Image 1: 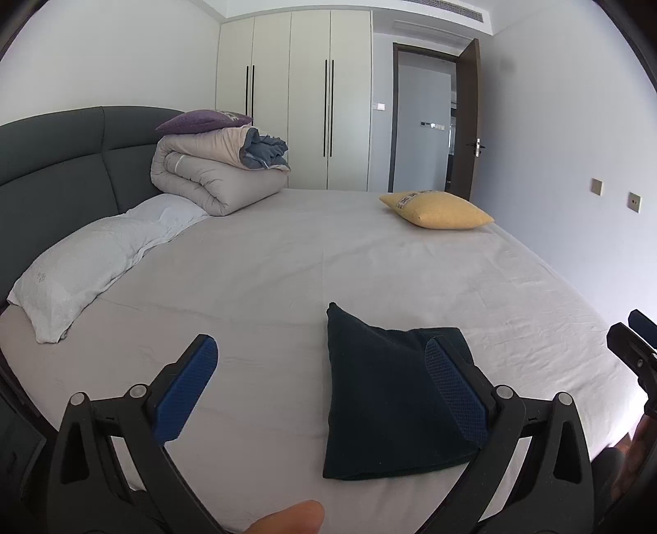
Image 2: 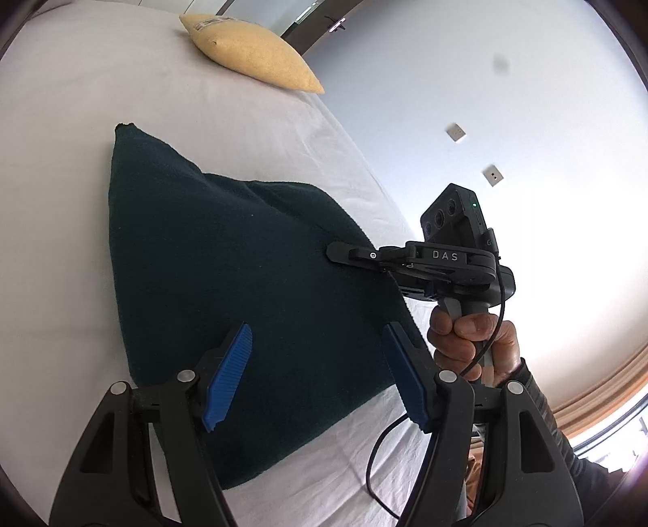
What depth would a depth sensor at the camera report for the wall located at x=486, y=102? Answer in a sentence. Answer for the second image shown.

The z-distance from the camera to the wall located at x=486, y=102 is 48.2 inches.

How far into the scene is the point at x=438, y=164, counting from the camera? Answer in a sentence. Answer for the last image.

The camera is separated from the point at x=438, y=164 by 61.0 inches.

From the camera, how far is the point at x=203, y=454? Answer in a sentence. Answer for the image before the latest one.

The distance from the camera to the point at x=203, y=454 is 9.9 inches.

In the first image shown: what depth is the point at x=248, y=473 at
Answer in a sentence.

The estimated depth of the point at x=248, y=473 from the camera is 9.5 inches.

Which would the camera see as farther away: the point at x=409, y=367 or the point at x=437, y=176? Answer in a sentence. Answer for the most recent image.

Looking at the point at x=409, y=367 and the point at x=437, y=176, the one further back is the point at x=437, y=176.

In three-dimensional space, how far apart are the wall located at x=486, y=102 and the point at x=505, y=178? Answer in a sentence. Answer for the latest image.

The direct distance between the wall located at x=486, y=102 and the point at x=505, y=178 works out to 23.6 inches.

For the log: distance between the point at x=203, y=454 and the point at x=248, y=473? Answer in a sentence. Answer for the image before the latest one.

The vector from the point at x=203, y=454 to the point at x=248, y=473 has a length of 2.8 inches.

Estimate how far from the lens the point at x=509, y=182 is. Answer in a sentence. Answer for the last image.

From where the picture was taken, the point at x=509, y=182 is about 50.2 inches away.

